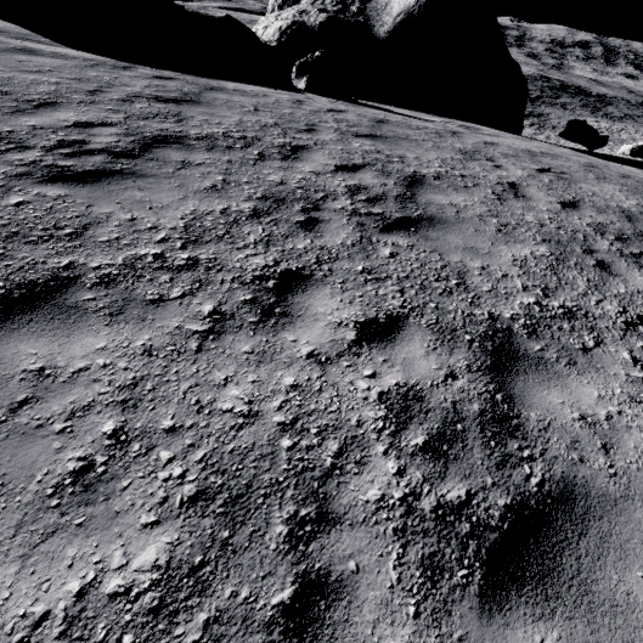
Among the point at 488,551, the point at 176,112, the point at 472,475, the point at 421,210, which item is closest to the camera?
the point at 488,551

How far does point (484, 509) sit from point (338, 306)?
2.09m

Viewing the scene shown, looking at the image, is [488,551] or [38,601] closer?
[38,601]

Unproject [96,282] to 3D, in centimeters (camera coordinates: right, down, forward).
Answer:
(-199, -34, 345)

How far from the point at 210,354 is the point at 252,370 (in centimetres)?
36

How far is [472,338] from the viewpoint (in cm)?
372

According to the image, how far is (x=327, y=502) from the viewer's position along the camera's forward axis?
2263 millimetres

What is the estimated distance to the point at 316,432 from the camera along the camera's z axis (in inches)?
103

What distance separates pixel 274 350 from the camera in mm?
3163

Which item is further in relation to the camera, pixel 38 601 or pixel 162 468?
pixel 162 468

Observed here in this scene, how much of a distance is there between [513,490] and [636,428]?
1457 mm

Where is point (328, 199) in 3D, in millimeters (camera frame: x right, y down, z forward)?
(99, -1706, 5621)

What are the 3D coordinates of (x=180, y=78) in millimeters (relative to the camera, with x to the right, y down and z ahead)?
(-3413, -5838, 9740)

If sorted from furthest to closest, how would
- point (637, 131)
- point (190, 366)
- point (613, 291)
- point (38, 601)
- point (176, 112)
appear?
point (637, 131) > point (176, 112) > point (613, 291) > point (190, 366) > point (38, 601)

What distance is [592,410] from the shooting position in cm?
323

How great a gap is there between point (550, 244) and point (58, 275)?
6.11m

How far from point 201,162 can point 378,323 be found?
3.99m

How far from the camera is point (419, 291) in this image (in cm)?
420

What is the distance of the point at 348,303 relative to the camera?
12.5ft

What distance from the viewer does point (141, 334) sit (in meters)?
3.06

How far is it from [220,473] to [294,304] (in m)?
1.78

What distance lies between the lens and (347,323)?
358 cm

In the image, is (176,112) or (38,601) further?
(176,112)
